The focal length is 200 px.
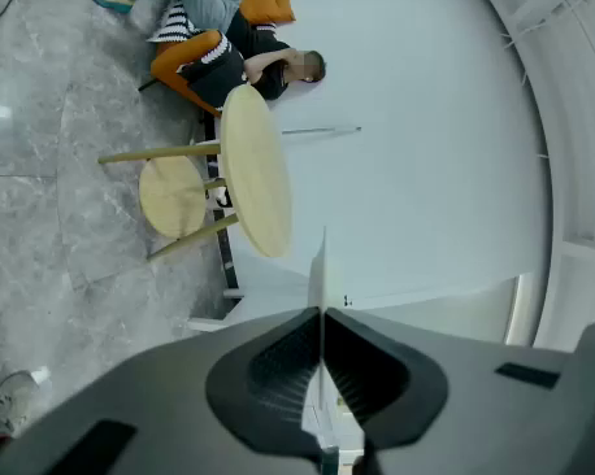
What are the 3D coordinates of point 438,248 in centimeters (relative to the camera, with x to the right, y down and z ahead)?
(93.6, 9.4, 111.8)

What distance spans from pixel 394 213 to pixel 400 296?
578 mm

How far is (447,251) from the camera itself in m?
1.11

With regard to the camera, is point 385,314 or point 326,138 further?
point 385,314

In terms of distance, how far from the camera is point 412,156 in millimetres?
1041

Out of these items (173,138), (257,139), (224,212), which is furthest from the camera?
(224,212)

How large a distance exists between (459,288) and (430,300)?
0.778 feet

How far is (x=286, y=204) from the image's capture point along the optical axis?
0.82 m

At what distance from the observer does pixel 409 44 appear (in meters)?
0.86

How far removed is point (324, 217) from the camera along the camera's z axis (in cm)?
123.3

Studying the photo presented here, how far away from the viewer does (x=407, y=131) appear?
1.01 metres

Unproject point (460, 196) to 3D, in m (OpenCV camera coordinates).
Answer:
(1.076, -0.251, 1.019)

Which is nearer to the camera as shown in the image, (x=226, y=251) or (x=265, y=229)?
(x=265, y=229)

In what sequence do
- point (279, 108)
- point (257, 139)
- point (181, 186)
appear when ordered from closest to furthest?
point (257, 139) < point (181, 186) < point (279, 108)

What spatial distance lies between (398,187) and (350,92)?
0.70 m

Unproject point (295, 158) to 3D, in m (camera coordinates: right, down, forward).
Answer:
(-0.019, -0.504, 1.197)

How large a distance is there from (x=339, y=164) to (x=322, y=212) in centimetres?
32.6

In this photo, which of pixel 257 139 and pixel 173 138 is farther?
pixel 173 138

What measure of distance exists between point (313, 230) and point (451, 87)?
1415mm

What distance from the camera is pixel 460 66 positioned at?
80.4cm

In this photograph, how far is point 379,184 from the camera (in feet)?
3.68

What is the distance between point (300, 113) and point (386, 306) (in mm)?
1443

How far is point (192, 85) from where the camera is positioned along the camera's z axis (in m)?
0.74
